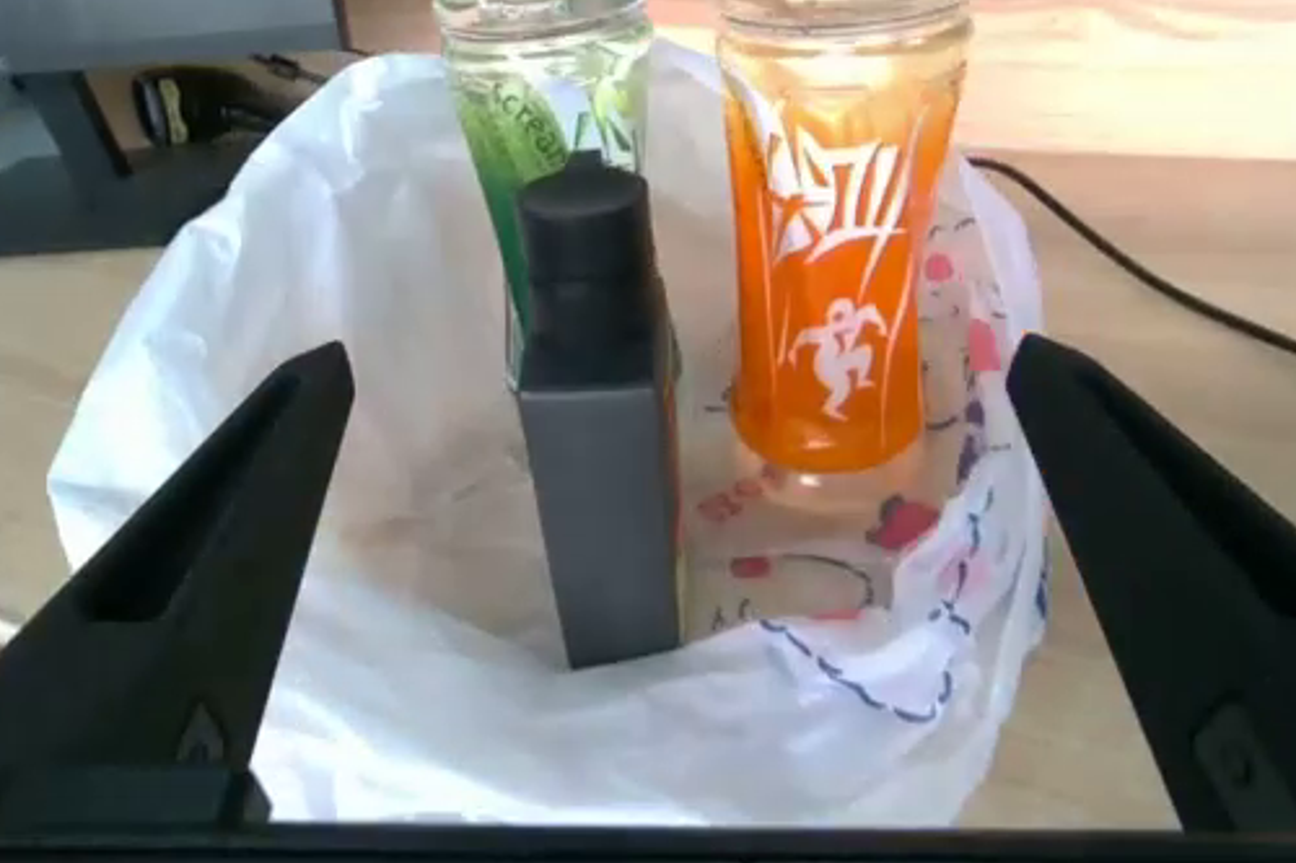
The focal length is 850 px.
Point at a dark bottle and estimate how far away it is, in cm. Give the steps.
Position in the image: (594, 374)
Edge pixels: (523, 413), (673, 407)
Size in the image = sqrt((673 - 523)**2 + (413 - 407)**2) = 150 px
Real size ~ 3.3 cm
Distance = focal length * real size / size in the image = 850 * 3.3 / 150 = 18.7 cm
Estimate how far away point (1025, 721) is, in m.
0.220
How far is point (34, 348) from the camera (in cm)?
46.7
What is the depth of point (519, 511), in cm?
29.7
